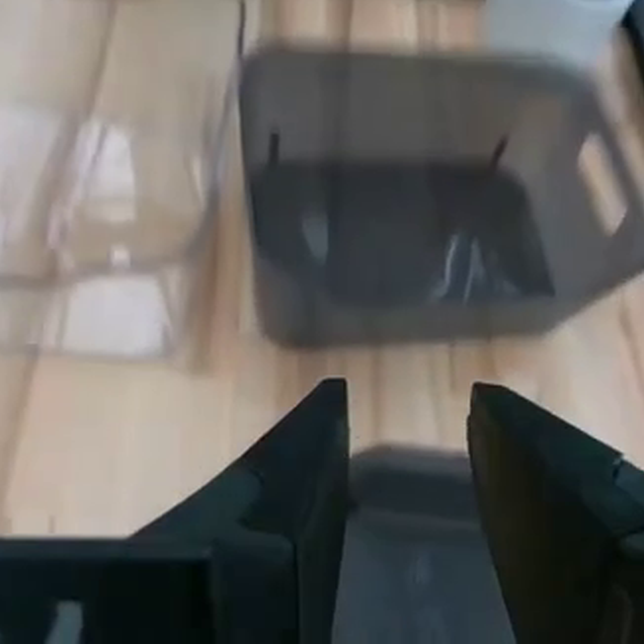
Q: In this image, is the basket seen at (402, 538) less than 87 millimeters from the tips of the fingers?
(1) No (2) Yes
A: 1
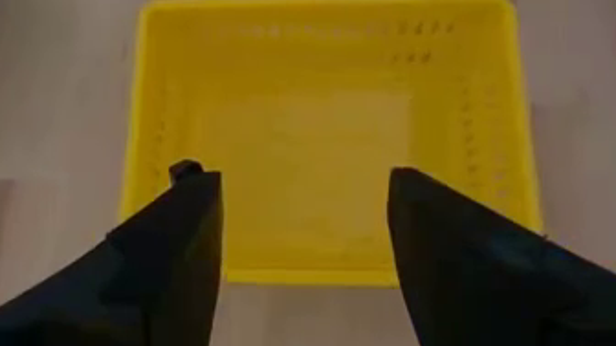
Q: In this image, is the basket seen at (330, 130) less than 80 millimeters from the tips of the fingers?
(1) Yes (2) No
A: 2
